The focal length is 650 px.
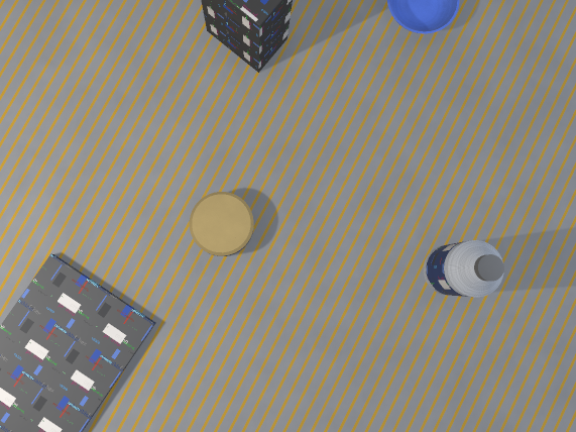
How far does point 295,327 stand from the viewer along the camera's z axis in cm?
87.8

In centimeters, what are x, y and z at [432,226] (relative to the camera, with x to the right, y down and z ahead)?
(20.0, 1.5, 90.1)

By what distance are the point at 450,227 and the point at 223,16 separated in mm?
414

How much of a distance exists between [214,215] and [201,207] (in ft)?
0.066

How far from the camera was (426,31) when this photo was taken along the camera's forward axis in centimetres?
90.1

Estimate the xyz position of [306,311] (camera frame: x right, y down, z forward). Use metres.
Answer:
(0.025, 0.129, 0.881)

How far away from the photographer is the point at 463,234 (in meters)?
0.902

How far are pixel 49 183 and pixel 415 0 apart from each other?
570 millimetres

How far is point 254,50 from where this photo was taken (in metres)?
0.836

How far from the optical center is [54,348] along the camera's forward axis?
84.4 centimetres

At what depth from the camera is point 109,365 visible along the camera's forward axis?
0.845 meters

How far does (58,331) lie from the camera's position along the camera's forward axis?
2.776 feet

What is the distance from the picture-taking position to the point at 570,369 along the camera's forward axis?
891 mm

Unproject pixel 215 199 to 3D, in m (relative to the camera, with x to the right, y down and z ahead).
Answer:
(-0.096, -0.022, 0.854)

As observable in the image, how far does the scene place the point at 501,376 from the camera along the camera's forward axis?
88.6 cm

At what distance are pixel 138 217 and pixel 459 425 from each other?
51.7cm

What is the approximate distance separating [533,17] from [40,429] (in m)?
0.880

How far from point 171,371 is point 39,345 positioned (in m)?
0.174
